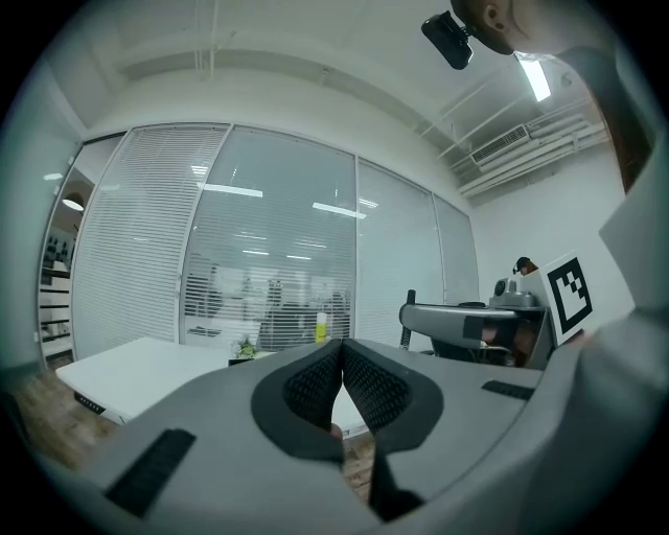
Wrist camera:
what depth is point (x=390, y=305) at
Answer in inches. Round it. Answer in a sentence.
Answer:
Point (x=390, y=305) lies at roughly 46 in from the camera.
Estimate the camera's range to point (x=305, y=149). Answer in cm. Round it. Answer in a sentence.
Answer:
Point (x=305, y=149) has a depth from the camera of 108 cm.
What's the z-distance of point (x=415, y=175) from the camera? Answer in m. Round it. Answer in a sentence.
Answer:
From where the picture was taken, point (x=415, y=175) is about 1.61 m away.
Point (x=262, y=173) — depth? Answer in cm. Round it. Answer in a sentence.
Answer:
The camera is separated from point (x=262, y=173) by 92 cm.
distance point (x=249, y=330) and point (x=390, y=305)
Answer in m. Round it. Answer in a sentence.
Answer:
Measured in 3D, the distance from point (x=249, y=330) to point (x=390, y=305) is 0.98 m.
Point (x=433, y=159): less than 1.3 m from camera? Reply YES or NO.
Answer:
NO.
